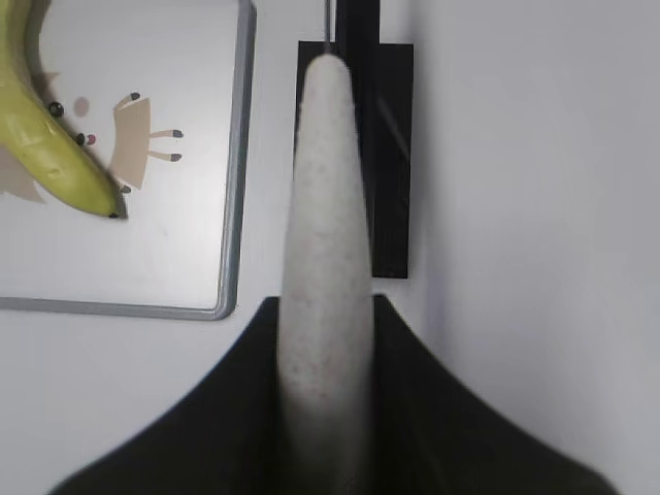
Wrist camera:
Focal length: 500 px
**Question:** please estimate depth for pixel 403,290
**Answer:** It's roughly 32.9 centimetres from the lens.

**Question:** Could you estimate how far pixel 504,37 is from the camera?
**Answer:** That's 33.9 centimetres.

**Question:** what is distance between pixel 126,320 and pixel 504,37
**Answer:** 31.1 centimetres

**Question:** How far does pixel 63,338 lie from the point of view of this shot?
**Answer:** I'd estimate 33.1 centimetres.

**Question:** Tell me how far it is between pixel 403,290 and pixel 131,38.
**Answer:** Around 24.6 centimetres.

**Question:** How far is pixel 131,38 from me, looking through this camera?
**Answer:** Around 34.0 centimetres.

**Question:** Judging from the image, how far is pixel 407,184 from pixel 63,338?
**Answer:** That's roughly 24.5 centimetres.

